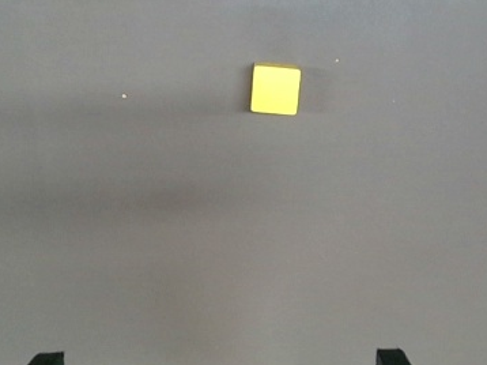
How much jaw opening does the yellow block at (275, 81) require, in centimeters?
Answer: 5.0
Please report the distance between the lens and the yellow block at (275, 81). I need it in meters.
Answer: 0.566
